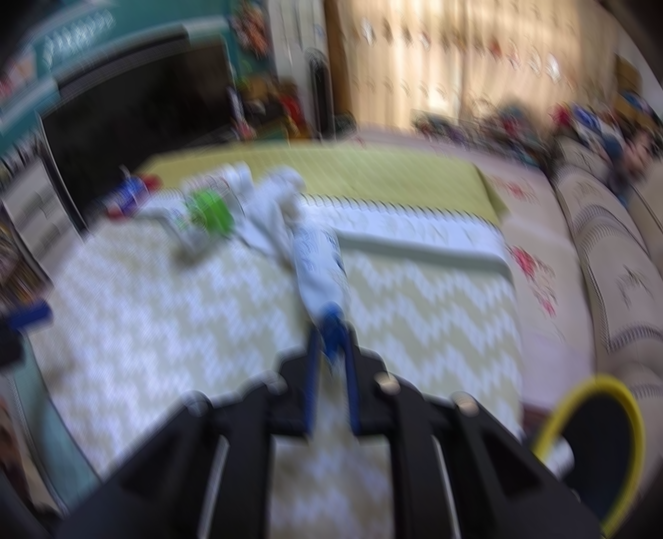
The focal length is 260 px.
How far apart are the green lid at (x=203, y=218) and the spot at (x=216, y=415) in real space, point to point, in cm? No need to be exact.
20

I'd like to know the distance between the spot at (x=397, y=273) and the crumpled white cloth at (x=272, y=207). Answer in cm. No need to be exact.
12

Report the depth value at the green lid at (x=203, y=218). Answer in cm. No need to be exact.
22

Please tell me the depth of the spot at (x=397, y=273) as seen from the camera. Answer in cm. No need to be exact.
20

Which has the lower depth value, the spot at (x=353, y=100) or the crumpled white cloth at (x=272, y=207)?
crumpled white cloth at (x=272, y=207)

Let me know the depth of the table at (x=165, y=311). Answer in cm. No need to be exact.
19

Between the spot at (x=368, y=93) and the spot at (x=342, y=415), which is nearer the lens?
spot at (x=342, y=415)

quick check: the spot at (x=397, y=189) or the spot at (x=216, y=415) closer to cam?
spot at (x=216, y=415)

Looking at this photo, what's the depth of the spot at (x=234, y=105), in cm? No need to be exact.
160

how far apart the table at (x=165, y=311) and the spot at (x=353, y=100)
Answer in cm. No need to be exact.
289

